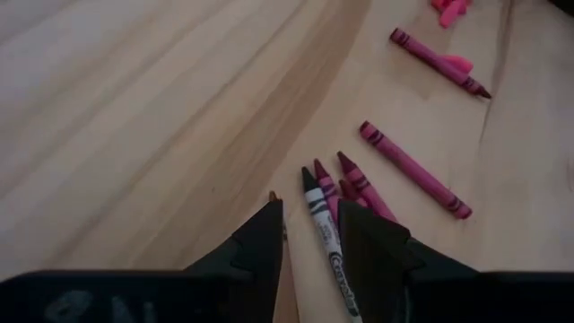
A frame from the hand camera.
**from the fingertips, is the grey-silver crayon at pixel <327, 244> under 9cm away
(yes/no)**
Yes

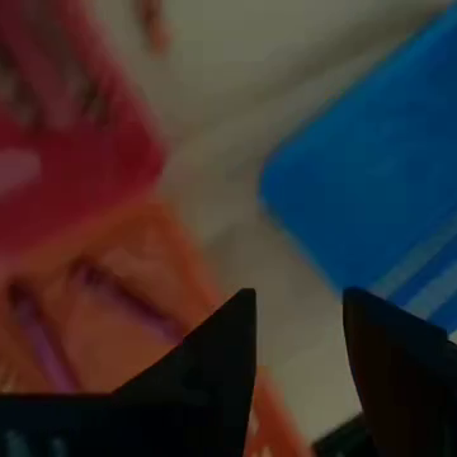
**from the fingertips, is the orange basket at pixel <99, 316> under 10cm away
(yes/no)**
No

